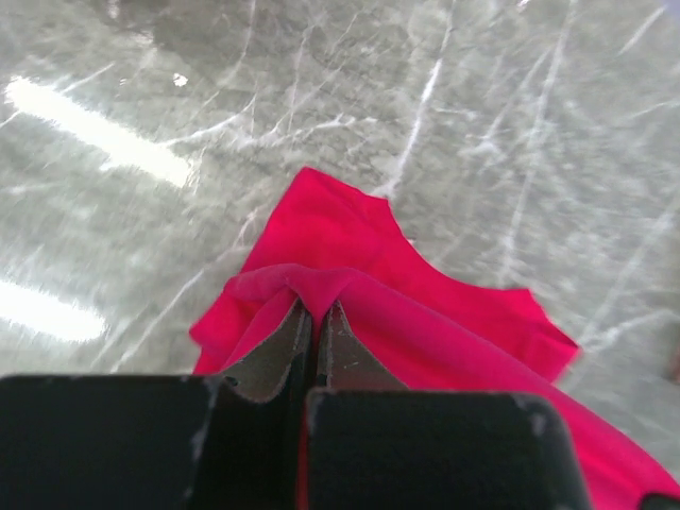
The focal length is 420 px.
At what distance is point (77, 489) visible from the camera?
29 mm

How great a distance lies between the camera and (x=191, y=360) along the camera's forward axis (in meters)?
0.253

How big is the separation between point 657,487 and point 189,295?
0.281 meters

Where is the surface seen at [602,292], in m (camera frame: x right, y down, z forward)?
(0.237, 0.031, 0.368)

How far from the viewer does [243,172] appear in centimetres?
25.2

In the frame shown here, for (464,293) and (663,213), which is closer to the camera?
(464,293)

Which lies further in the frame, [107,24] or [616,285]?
[616,285]

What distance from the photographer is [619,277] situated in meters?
0.374

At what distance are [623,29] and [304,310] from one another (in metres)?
0.385

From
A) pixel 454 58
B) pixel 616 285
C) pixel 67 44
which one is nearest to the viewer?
pixel 67 44

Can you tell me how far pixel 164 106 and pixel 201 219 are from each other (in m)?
0.066

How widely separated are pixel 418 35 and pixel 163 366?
27.0cm

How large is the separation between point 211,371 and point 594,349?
0.332 meters

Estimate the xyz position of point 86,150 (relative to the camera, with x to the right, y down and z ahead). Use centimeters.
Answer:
(-13.6, -5.8, 22.2)

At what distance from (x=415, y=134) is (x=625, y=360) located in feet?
0.991

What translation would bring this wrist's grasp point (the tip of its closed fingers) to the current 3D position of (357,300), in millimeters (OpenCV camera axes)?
(13, -2, 9)

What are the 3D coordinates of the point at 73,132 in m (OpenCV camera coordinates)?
(-0.141, -0.067, 0.219)

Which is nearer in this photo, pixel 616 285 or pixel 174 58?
pixel 174 58

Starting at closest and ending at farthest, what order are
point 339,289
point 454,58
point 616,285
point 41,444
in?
point 41,444 < point 339,289 < point 454,58 < point 616,285

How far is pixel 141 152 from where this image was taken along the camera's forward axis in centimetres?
23.1

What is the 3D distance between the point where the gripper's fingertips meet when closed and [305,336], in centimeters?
4.3

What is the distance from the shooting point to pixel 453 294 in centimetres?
31.0

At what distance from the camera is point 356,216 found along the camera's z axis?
0.888 ft

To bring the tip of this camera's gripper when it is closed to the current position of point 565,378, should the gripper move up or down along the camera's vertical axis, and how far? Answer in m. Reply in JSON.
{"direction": "down", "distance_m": 0.090}

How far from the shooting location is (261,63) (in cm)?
24.8

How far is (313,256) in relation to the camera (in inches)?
10.34

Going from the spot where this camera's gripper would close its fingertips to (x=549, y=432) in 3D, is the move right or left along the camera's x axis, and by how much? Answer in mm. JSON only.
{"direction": "right", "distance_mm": 22}
